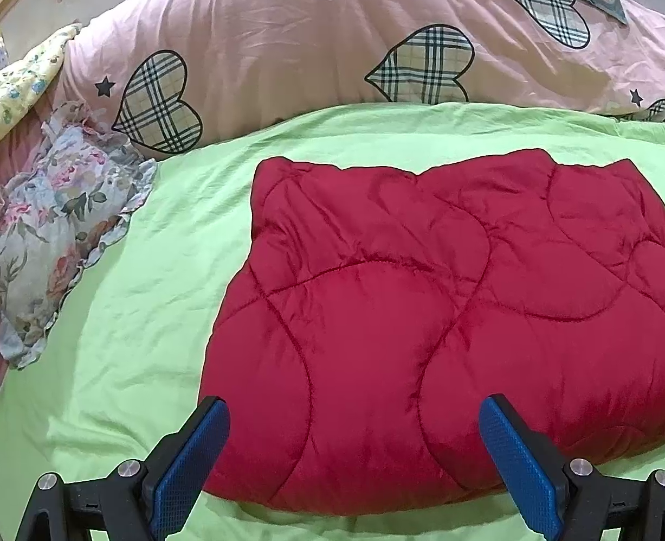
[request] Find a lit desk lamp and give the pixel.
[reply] There isn't a lit desk lamp in this view.
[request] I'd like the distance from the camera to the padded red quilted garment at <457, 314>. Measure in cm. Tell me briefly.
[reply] 21.5 centimeters.
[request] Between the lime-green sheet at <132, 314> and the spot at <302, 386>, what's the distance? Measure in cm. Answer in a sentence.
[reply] The distance is about 33.2 centimeters.
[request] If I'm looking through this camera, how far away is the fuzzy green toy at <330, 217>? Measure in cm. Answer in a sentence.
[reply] I don't see any fuzzy green toy in this image.
